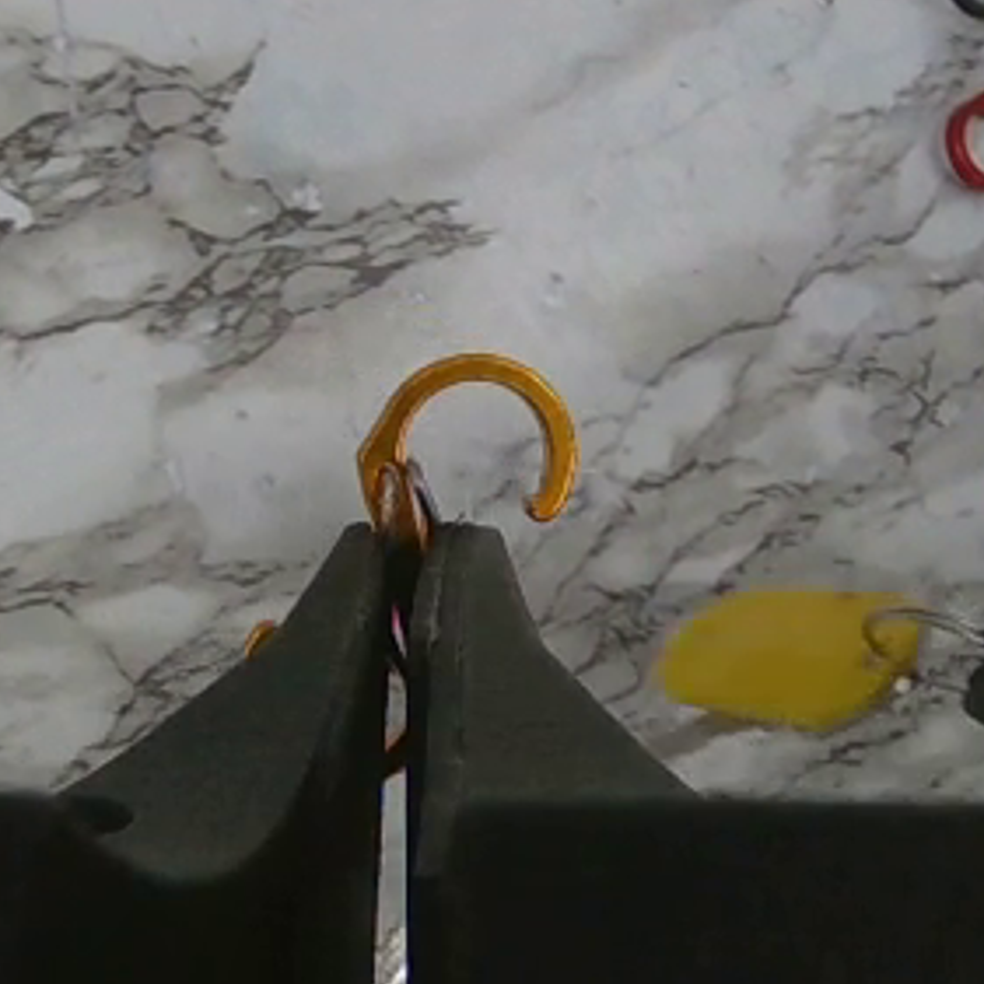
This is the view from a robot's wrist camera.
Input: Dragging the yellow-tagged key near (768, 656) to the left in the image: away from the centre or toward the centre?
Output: Toward the centre
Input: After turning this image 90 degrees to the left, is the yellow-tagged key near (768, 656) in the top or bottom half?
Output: Top
